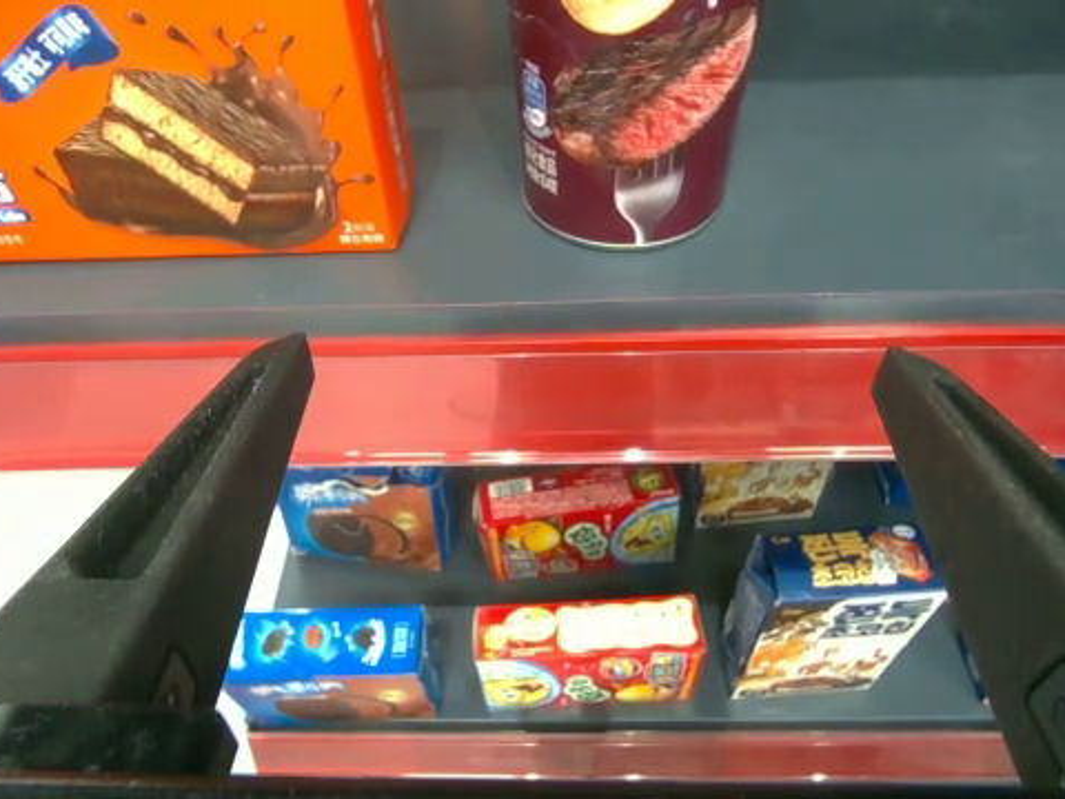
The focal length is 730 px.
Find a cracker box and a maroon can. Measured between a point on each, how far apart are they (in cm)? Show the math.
Cracker box: at (566, 653), depth ≈ 46.8 cm
Maroon can: at (631, 63), depth ≈ 18.4 cm
Gap across the image ≈ 24.7 cm
Depth gap = 46.8 − 18.4 = 28.4 cm
Straight-line distance = √(gap across the image² + depth gap²) = √(24.7² + 28.4²) = 37.6 cm
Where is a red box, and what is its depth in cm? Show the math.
Pixel: (566, 520)
Edges: (483, 530), (677, 509)
Apparent size = √((677 − 483)² + (530 − 509)²) = 195 px
True size ≈ 14.7 cm
Distance = focal length × true size ÷ apparent size = 730 × 14.7 ÷ 195 = 55.0 cm
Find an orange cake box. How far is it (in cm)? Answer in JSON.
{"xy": [103, 129], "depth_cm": 20.0}
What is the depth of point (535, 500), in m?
0.535
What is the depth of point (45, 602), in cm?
7.3
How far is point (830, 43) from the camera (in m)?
0.292
